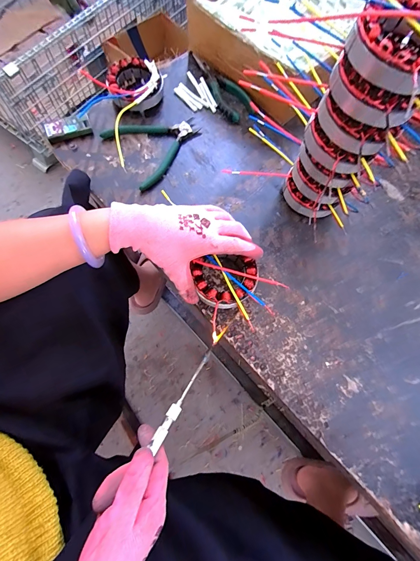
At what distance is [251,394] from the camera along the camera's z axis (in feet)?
2.310

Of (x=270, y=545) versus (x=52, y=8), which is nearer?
(x=270, y=545)

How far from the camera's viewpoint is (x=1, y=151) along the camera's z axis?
3.721 ft

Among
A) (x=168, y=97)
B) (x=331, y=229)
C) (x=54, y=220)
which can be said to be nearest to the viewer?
(x=54, y=220)

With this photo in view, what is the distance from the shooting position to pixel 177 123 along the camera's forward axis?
1.517 feet

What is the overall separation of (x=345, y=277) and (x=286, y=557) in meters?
0.367

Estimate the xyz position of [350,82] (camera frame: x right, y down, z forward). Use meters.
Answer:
(0.126, -0.177, 0.255)

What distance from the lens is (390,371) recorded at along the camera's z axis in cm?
36.4

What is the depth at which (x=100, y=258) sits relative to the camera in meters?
0.330

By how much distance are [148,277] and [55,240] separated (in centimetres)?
41.1

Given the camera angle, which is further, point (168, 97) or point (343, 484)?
point (343, 484)

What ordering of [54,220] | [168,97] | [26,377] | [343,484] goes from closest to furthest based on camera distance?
[54,220] < [26,377] < [168,97] < [343,484]

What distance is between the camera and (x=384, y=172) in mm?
466

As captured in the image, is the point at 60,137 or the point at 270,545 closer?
the point at 270,545

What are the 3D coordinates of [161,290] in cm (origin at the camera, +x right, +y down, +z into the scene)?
(-12.8, 2.7, 75.7)

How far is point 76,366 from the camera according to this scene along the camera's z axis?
0.386 m

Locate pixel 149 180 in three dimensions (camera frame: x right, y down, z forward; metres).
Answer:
(-0.090, -0.149, 0.422)

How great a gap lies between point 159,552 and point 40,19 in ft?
5.551

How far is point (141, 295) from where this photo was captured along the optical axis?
0.730 meters

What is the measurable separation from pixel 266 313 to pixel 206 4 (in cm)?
49.6

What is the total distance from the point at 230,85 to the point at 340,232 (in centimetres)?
31.3

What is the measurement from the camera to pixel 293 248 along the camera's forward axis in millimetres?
411

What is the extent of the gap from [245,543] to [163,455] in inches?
7.97
